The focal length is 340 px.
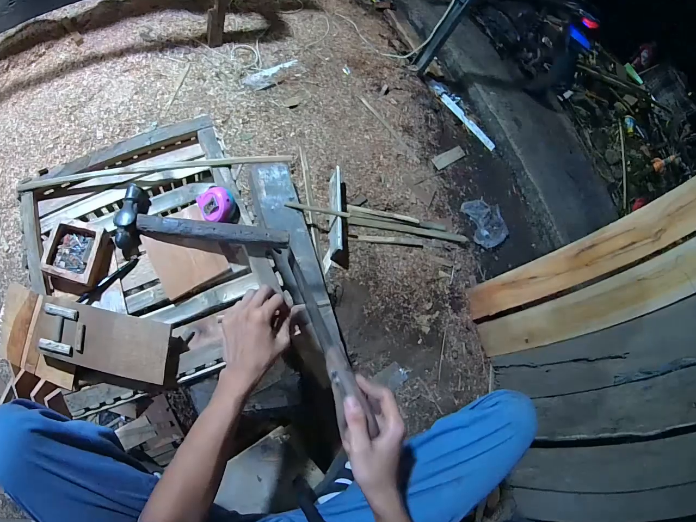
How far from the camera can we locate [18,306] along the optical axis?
1.061 ft

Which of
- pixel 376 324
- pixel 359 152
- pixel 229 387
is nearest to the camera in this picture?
pixel 229 387

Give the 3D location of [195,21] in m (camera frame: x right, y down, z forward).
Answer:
(-0.612, -1.018, 1.038)

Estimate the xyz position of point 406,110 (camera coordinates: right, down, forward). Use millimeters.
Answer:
(262, -634, 1316)

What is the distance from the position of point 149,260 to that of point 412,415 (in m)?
0.839

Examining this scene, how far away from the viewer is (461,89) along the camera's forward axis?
1.658 m

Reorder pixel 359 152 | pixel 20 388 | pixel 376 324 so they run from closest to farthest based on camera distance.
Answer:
pixel 20 388, pixel 376 324, pixel 359 152

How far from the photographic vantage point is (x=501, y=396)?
1.472ft

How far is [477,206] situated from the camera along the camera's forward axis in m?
1.315

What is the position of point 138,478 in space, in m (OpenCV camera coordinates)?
(-0.231, 0.257, 0.271)

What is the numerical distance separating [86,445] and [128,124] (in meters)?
1.026

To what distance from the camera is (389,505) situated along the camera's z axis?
29.8cm

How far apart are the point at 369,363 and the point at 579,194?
1596mm

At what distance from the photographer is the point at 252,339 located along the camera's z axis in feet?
1.401

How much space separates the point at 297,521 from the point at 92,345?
404mm

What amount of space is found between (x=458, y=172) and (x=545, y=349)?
31.67 inches

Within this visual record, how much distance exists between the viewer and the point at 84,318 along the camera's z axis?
1.171 feet

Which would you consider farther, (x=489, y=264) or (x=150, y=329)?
(x=489, y=264)

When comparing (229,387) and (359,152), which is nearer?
(229,387)

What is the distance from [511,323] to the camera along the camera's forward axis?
3.135 ft

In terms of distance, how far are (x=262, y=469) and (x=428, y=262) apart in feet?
2.602

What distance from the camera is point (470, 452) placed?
0.394m

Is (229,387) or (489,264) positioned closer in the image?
(229,387)
